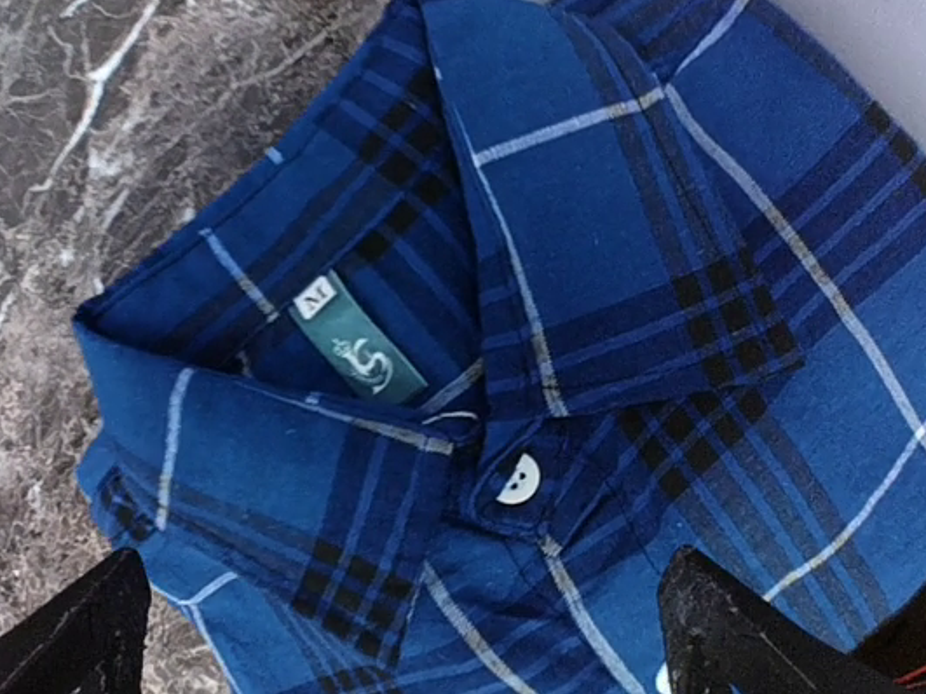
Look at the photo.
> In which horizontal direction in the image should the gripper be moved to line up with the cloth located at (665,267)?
right
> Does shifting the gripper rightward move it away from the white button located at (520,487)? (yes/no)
no
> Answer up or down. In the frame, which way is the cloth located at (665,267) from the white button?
up
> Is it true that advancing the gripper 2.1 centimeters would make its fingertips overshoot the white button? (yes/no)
no
